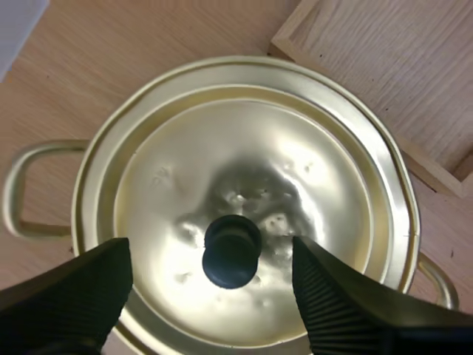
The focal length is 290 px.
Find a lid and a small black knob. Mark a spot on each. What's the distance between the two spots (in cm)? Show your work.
Lid: at (256, 138), depth ≈ 13.5 cm
Small black knob: at (232, 251), depth ≈ 11.6 cm
Difference across the image ≈ 4.9 cm
Depth difference = 13.5 − 11.6 = 1.9 cm
Total distance = √(difference across the image² + depth difference²) = √(4.9² + 1.9²) = 5.3 cm
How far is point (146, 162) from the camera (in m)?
0.141
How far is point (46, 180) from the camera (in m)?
0.223
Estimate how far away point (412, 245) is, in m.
0.129
